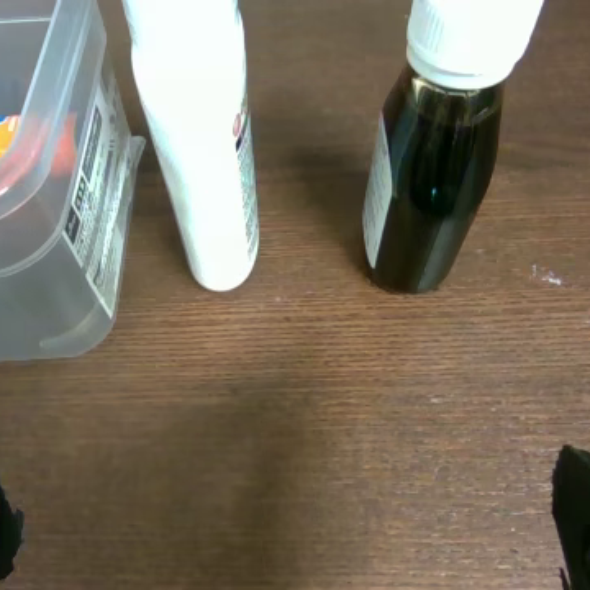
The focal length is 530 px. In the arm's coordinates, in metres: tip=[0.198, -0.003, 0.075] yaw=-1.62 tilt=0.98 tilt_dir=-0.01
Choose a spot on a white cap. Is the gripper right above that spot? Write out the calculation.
White cap: at (469, 33)
Going straight down, the gripper lands at: (270, 544)
Offset right in the picture ≈ 0.051 m
Offset up in the picture ≈ 0.100 m
Picture right, in the arm's axes = (cos(yaw), sin(yaw)) = (cos(-1.62), sin(-1.62)) = (-0.049, -0.999)
Picture up, in the arm's axes = (-sin(yaw), cos(yaw)) = (0.999, -0.049)
Move = offset right * picture right + offset up * picture up = 0.051 * (-0.049, -0.999) + 0.100 * (0.999, -0.049) = (0.097, -0.056) m
Target = tip + move = (0.198, -0.003) + (0.097, -0.056) = (0.295, -0.059) m
Distance to move = sqrt(0.097^2 + (-0.056)^2) = 0.112 m
Lined up (within 0.02 m)? 0.112 >= 0.02, so no
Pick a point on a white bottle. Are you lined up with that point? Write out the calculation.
White bottle: at (189, 40)
Going straight down, the gripper lands at: (270, 544)
Offset right in the picture ≈ -0.016 m
Offset up in the picture ≈ 0.099 m
Picture right, in the arm's axes = (cos(yaw), sin(yaw)) = (cos(-1.62), sin(-1.62)) = (-0.049, -0.999)
Picture up, in the arm's axes = (-sin(yaw), cos(yaw)) = (0.999, -0.049)
Move = offset right * picture right + offset up * picture up = -0.016 * (-0.049, -0.999) + 0.099 * (0.999, -0.049) = (0.100, 0.011) m
Target = tip + move = (0.198, -0.003) + (0.100, 0.011) = (0.298, 0.008) m
Distance to move = sqrt(0.100^2 + 0.011^2) = 0.101 m
Lined up (within 0.02 m)? 0.101 >= 0.02, so no
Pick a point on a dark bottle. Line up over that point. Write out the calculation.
Dark bottle: at (441, 115)
Going straight down, the gripper lands at: (270, 544)
Offset right in the picture ≈ 0.050 m
Offset up in the picture ≈ 0.099 m
Picture right, in the arm's axes = (cos(yaw), sin(yaw)) = (cos(-1.62), sin(-1.62)) = (-0.049, -0.999)
Picture up, in the arm's axes = (-sin(yaw), cos(yaw)) = (0.999, -0.049)
Move = offset right * picture right + offset up * picture up = 0.050 * (-0.049, -0.999) + 0.099 * (0.999, -0.049) = (0.096, -0.055) m
Target = tip + move = (0.198, -0.003) + (0.096, -0.055) = (0.294, -0.058) m
Distance to move = sqrt(0.096^2 + (-0.055)^2) = 0.111 m
Already lined up (within 0.02 m)? 0.111 >= 0.02, so no
